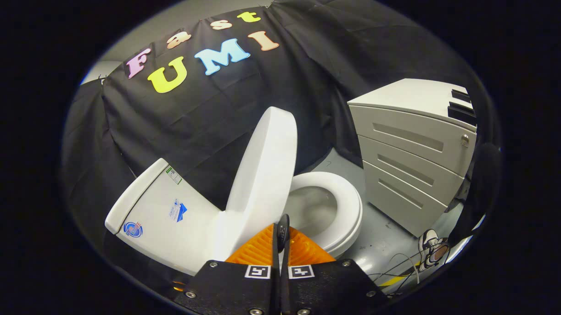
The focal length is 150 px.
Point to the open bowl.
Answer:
[311, 207]

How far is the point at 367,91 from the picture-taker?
77.1 centimetres

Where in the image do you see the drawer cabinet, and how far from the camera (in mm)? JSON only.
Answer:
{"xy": [412, 166], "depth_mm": 275}

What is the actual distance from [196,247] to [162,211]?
13.3cm

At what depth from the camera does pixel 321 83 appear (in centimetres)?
98.9

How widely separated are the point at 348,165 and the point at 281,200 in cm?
105.4

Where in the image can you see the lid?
(265,166)

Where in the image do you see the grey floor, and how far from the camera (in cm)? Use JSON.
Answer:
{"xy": [384, 240], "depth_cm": 44.5}

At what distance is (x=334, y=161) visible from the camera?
117.3 centimetres

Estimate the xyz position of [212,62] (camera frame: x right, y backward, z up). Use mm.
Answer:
(-490, -785, 789)

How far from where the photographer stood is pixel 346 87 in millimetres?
853

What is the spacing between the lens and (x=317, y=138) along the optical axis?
1.172 metres

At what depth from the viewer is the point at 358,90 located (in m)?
0.809

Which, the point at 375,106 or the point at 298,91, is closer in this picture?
the point at 375,106

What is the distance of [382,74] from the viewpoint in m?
0.611

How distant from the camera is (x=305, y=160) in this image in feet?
3.856

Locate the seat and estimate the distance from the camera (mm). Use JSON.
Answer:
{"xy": [345, 207], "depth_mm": 300}

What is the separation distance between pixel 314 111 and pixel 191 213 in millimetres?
1095

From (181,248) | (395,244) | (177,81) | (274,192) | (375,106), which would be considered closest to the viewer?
(274,192)

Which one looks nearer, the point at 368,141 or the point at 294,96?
the point at 368,141

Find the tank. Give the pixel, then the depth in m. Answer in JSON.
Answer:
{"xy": [161, 212], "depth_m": 0.244}

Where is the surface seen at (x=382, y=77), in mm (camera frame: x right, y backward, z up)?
(611, -621, 570)

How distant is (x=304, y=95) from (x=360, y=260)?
123.3 centimetres
